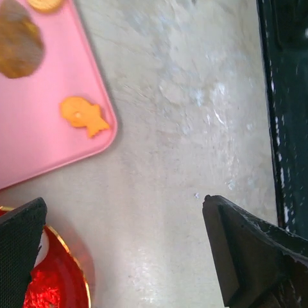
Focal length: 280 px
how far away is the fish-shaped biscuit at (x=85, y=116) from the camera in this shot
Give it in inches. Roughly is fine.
About 13in
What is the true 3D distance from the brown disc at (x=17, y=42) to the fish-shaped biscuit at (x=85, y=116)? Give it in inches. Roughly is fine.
About 5in
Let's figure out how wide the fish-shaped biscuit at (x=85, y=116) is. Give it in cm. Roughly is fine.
About 3cm
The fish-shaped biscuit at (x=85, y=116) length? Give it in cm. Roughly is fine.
About 6cm
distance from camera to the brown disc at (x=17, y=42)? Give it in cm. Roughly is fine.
About 32cm
